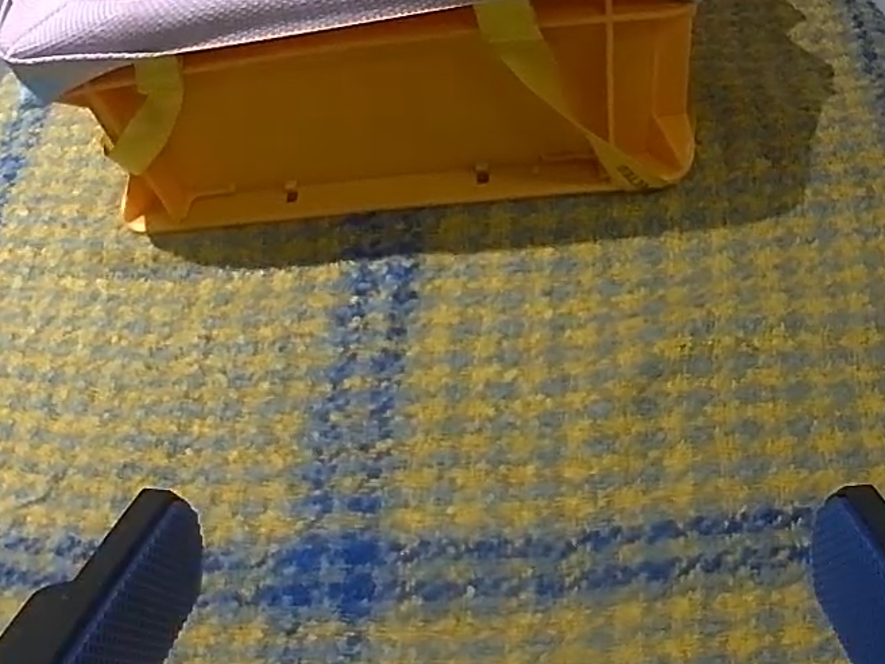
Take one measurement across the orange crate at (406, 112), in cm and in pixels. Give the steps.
Real size ≈ 23.7 cm
Edges: (169, 130), (687, 83)
Size in the image = √((687 − 169)² + (130 − 83)²) = 520 px
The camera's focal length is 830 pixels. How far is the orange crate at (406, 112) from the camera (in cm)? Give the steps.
Distance from the camera = focal length × real size / size in the image = 830 × 23.7 / 520 = 37.8 cm
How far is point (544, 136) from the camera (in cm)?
36.7
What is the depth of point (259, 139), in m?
0.367
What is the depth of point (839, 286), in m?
0.356
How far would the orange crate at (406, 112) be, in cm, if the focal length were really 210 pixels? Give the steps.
Distance from the camera = focal length × real size / size in the image = 210 × 23.7 / 520 = 9.6 cm
